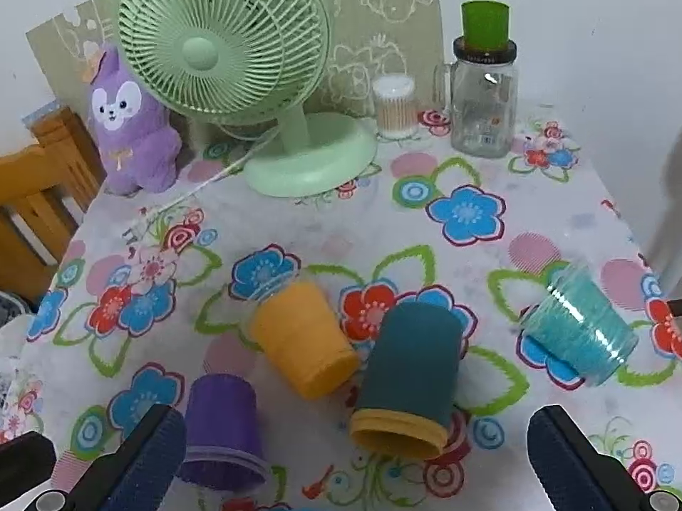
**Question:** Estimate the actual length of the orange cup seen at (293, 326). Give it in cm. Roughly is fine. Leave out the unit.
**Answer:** 9

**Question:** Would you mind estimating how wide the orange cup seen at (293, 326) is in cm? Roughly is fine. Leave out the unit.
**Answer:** 6

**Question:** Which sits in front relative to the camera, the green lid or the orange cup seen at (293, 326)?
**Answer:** orange cup

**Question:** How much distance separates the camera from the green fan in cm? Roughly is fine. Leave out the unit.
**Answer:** 30

